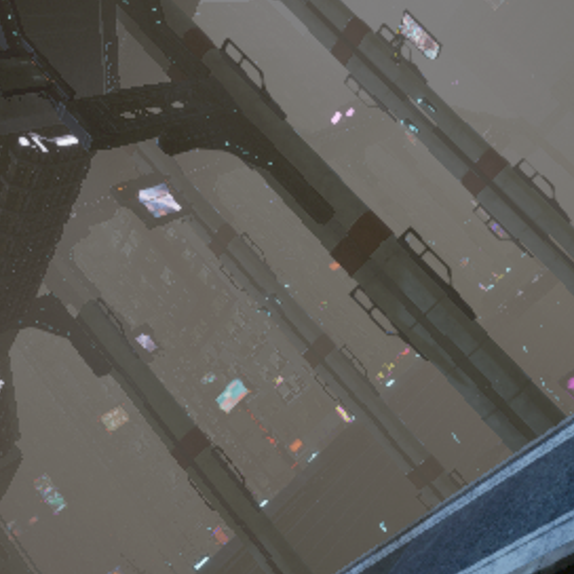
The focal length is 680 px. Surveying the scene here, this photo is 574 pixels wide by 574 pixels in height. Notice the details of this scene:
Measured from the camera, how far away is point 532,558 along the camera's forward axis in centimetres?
888

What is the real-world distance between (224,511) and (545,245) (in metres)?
18.9

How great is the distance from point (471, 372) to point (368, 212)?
6.05 meters

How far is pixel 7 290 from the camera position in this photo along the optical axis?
96.0 feet

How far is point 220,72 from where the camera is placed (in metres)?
22.8

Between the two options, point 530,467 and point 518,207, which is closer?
point 530,467

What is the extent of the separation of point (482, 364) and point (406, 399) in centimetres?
3978

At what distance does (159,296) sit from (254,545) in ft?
169

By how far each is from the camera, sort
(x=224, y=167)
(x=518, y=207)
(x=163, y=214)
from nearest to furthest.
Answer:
(x=518, y=207)
(x=163, y=214)
(x=224, y=167)

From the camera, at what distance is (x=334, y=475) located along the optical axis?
169ft

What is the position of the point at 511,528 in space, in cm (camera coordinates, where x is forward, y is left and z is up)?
(1036, -343, -360)

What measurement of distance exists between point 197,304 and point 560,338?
134 ft

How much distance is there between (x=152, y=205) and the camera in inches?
1578

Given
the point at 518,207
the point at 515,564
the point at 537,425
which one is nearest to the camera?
the point at 515,564

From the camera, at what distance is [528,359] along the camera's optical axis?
70563 millimetres

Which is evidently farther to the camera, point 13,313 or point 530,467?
point 13,313

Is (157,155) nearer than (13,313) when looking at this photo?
No

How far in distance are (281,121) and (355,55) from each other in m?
11.1

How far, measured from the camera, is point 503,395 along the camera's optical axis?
2053cm

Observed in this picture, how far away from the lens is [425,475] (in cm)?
3834

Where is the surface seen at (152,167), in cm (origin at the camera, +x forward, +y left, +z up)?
(4301, 833, 772)

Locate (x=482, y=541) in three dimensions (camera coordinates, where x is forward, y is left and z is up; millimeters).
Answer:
(11026, -3164, -4010)

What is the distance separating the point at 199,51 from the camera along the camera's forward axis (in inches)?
905
